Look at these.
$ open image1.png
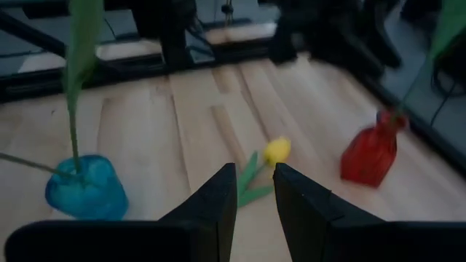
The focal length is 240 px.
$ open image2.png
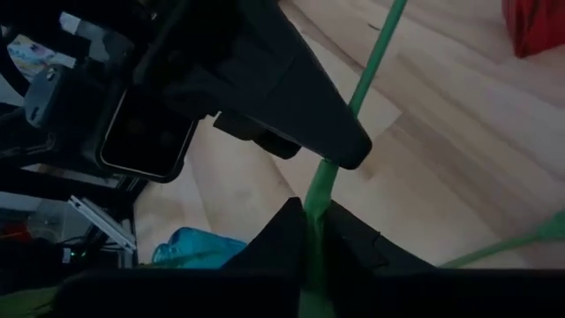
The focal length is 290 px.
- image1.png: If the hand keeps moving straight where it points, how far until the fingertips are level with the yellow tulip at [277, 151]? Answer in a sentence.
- For the fingertips to be even with the yellow tulip at [277, 151], the arm must advance 22 centimetres.
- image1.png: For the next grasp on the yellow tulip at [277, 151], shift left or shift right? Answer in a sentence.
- Relative to my fingers, the yellow tulip at [277, 151] is on my right.
